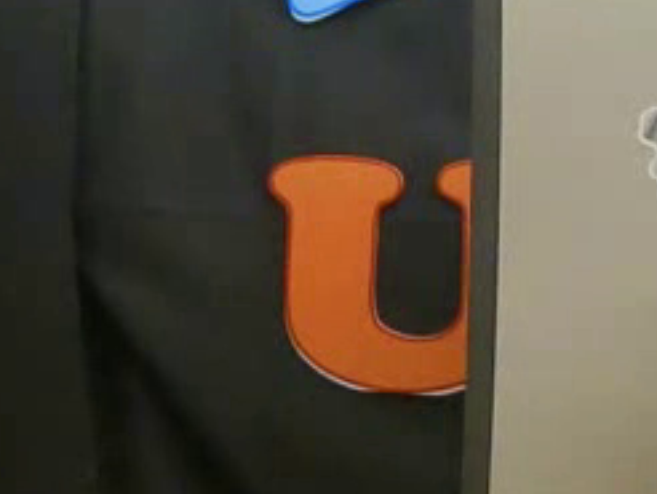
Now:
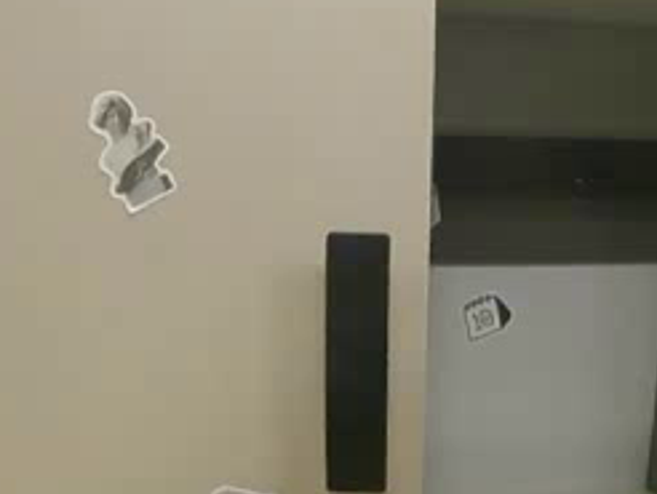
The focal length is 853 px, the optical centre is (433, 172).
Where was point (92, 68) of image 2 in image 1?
[636, 86]
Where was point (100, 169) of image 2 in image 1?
[649, 176]
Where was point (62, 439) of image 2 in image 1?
[596, 423]
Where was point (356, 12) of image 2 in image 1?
out of view
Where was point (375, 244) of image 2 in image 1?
out of view
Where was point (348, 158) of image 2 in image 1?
out of view
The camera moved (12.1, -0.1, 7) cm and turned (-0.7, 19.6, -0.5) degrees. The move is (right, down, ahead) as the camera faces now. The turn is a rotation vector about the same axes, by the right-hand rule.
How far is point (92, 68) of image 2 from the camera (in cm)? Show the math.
Match in image 1: (636, 86)
Lens distortion: too large to triangulate
Depth ≈ 38.9 cm
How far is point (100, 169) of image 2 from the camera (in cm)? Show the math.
Match in image 1: (649, 176)
Lens distortion: too large to triangulate
Depth ≈ 39.0 cm
